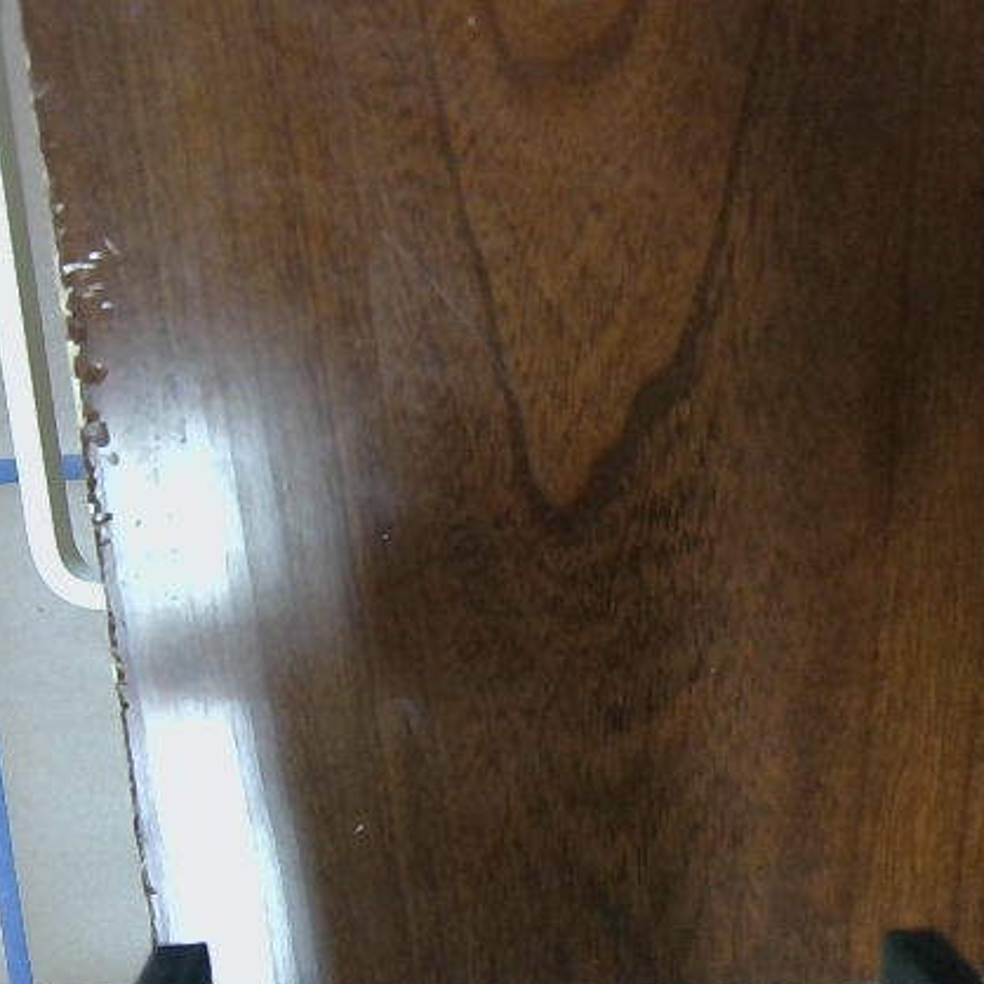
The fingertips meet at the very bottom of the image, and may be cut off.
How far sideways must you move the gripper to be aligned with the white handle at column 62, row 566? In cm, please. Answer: 11.7 cm to the left
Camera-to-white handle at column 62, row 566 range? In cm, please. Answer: 28.9 cm
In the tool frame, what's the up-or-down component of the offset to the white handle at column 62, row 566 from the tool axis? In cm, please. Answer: 4.3 cm up
